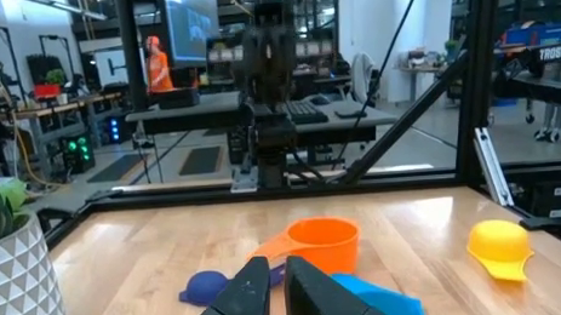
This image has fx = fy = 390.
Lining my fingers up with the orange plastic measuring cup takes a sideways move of three inches to the right.
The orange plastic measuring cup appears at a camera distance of seventeen inches.
